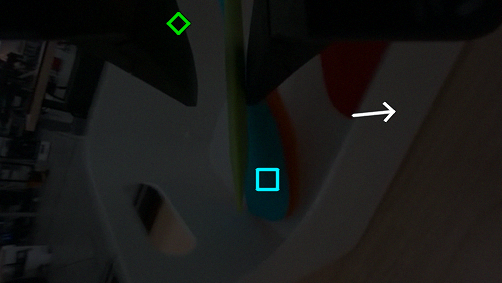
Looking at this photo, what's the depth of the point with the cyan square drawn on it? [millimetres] 135mm
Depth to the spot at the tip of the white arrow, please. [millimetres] 80mm
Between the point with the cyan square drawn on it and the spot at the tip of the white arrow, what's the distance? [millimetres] 70mm
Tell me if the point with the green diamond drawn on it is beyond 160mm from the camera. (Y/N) N
